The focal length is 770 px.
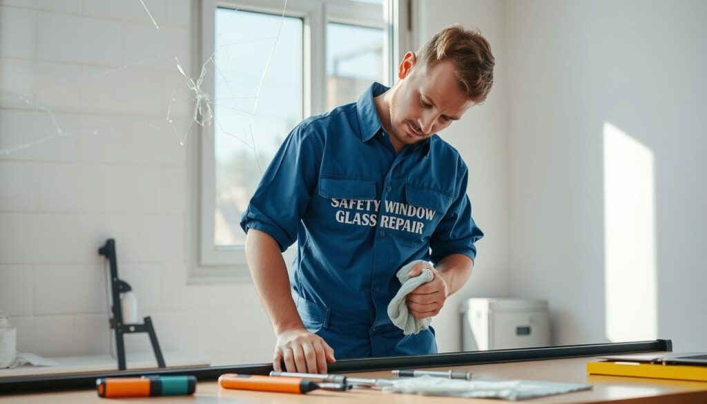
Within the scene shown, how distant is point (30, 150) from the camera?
2609 mm

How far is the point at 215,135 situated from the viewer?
2928 mm

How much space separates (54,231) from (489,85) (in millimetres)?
1750

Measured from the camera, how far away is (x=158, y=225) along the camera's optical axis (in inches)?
110

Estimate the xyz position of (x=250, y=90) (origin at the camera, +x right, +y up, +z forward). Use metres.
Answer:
(-0.40, 0.43, 2.99)

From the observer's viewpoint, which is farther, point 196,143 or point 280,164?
point 196,143

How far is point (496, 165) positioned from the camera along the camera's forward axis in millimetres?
3564

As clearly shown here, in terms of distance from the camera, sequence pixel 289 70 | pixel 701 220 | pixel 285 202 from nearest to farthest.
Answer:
1. pixel 285 202
2. pixel 701 220
3. pixel 289 70

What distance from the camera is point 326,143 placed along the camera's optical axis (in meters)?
1.52

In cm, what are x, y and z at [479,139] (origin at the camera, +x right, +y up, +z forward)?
(57, 28, 352)

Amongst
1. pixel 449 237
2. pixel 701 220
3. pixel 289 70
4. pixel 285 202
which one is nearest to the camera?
pixel 285 202

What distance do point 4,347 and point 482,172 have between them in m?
2.11

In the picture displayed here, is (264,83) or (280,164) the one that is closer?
(280,164)

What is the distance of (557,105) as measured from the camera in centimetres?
332

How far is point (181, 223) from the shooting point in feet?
9.31

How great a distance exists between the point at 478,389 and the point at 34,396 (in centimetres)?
51

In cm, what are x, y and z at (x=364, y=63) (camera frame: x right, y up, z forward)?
(5, 60, 334)

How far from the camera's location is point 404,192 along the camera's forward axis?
1564mm

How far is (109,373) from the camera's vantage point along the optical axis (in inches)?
38.9

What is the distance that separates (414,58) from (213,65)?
1542 mm

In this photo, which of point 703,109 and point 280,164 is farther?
point 703,109

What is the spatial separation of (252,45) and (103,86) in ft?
1.97

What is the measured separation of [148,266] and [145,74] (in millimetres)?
688
